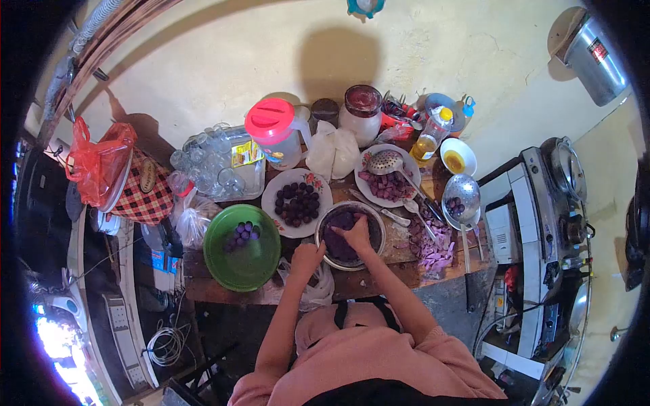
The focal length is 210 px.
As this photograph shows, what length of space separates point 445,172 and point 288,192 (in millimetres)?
536

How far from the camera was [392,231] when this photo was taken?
1.958 ft

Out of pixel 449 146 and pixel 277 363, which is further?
pixel 449 146

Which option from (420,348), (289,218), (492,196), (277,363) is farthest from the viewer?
(492,196)

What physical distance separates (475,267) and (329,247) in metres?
0.508

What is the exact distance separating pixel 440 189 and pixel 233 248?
2.282ft

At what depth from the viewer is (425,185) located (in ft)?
2.128

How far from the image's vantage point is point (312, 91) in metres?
0.560

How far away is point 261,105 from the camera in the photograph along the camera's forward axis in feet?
1.513

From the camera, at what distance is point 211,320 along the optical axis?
1.069 metres

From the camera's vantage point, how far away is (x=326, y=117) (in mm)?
602

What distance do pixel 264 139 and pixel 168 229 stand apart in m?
0.585

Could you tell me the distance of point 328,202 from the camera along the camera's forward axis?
0.602 m

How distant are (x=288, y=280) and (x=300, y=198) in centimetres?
26.4

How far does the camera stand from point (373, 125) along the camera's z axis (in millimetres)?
609

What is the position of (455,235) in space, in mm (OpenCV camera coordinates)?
(405, 104, 606)

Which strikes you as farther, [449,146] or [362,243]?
[449,146]

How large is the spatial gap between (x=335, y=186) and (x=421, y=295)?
3.598 feet

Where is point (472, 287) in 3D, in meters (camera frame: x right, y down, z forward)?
(1.079, 0.645, 1.256)

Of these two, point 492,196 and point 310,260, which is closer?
point 310,260

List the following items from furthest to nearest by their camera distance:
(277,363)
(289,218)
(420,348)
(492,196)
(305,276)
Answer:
1. (492,196)
2. (289,218)
3. (305,276)
4. (277,363)
5. (420,348)

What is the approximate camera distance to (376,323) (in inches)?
14.96

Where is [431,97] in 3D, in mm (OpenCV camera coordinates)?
(312, -340, 550)
